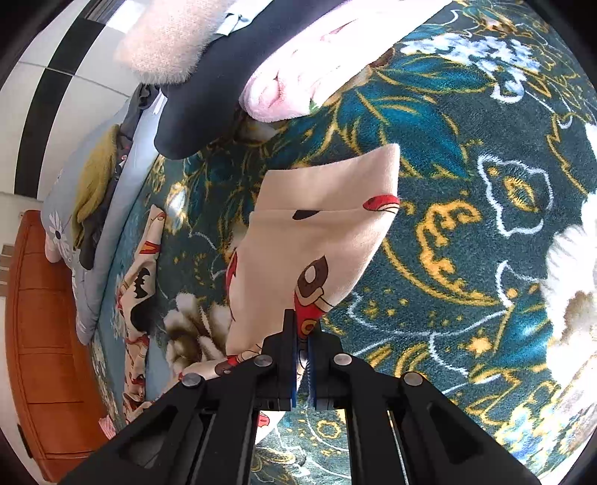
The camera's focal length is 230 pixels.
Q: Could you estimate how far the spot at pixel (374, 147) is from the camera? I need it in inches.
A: 5.1 in.
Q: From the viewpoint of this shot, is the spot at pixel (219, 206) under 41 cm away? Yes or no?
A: Yes.
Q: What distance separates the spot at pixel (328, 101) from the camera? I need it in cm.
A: 15.4 cm.
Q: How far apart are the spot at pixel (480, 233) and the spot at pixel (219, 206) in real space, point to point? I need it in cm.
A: 20.9 cm.
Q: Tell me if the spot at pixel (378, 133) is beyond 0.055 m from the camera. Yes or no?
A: Yes.
